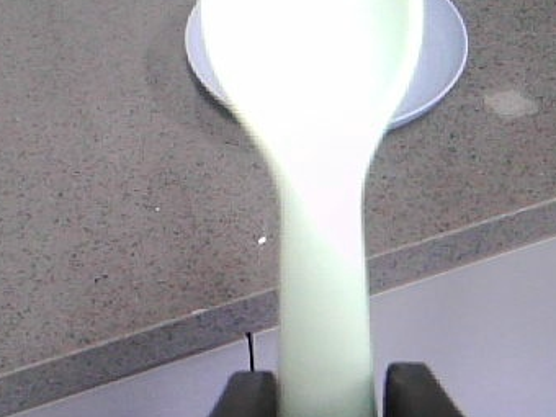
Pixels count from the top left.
Is distance camera to pixel [216, 193] smaller than 25 cm? True or false?
=> false
How much is the distance from pixel [538, 242] to pixel [123, 113]? Round it.
=> 32 cm
How far apart, point to point, are pixel [313, 290] and pixel [13, 120]? Round it.
=> 53 cm
Tell me whether pixel [51, 332] is closer to the camera than pixel [313, 290]. True or false?
=> false
From where this photo was taken, how far away is pixel [538, 242]? Round it.
=> 59 cm
